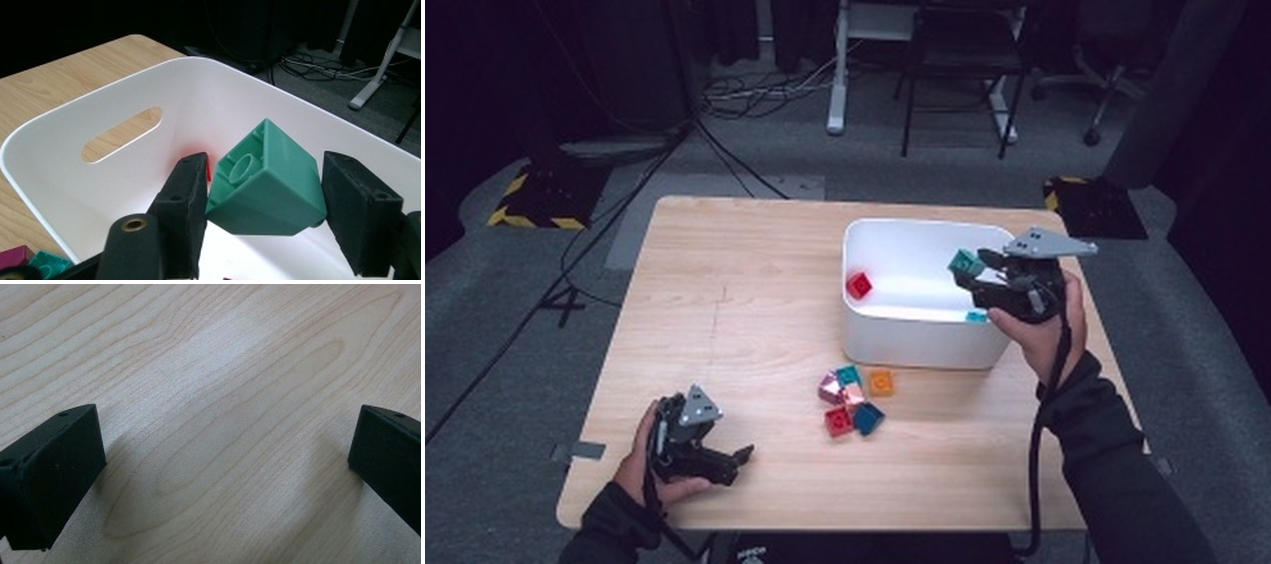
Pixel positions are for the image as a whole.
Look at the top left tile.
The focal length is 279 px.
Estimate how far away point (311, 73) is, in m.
1.947
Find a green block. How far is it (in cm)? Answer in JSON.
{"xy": [265, 183], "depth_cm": 8.2}
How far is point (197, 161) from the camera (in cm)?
9.3
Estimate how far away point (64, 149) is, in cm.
20.5
